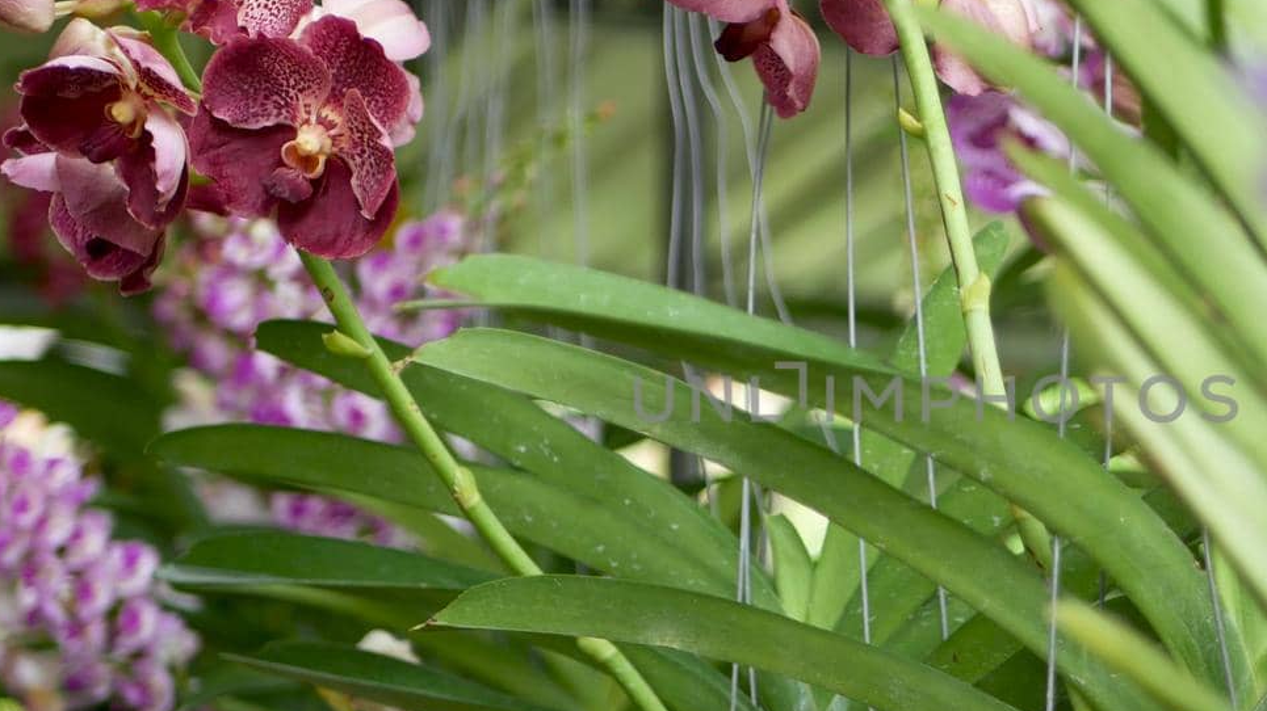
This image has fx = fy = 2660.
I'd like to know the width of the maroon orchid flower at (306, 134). 5.9 cm
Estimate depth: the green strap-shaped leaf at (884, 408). 66.8 cm
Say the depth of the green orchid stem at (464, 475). 72.8 cm
